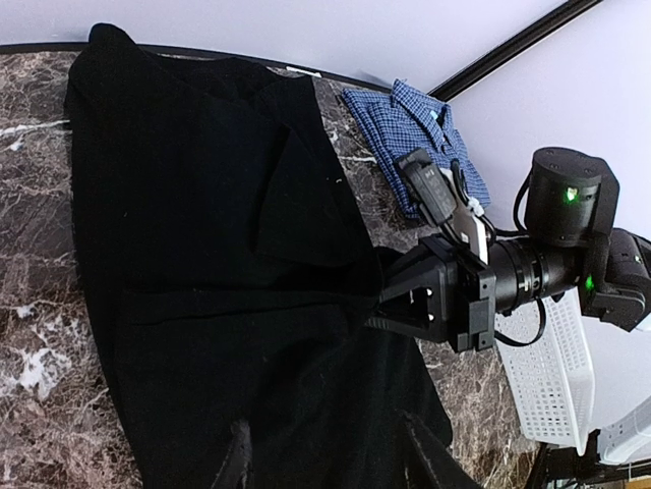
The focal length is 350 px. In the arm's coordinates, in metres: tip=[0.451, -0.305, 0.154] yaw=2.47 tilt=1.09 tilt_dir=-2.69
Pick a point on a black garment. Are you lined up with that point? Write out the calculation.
Black garment: pixel (231, 270)
Spot straight below the gripper: (195, 422)
Offset right in the picture ≈ 0.016 m
Offset up in the picture ≈ 0.099 m
Picture right, in the arm's axes = (cos(yaw), sin(yaw)) = (cos(2.47), sin(2.47)) = (-0.783, 0.622)
Picture up, in the arm's axes = (-sin(yaw), cos(yaw)) = (-0.622, -0.783)
Move = offset right × picture right + offset up × picture up = 0.016 × (-0.783, 0.622) + 0.099 × (-0.622, -0.783) = (-0.074, -0.068) m
Target = tip + move = (0.451, -0.305) + (-0.074, -0.068) = (0.377, -0.373) m
Distance to move = √((-0.074)² + (-0.068)²) = 0.100 m
Lined up (within 0.02 m)? 0.100 ≥ 0.02, so no
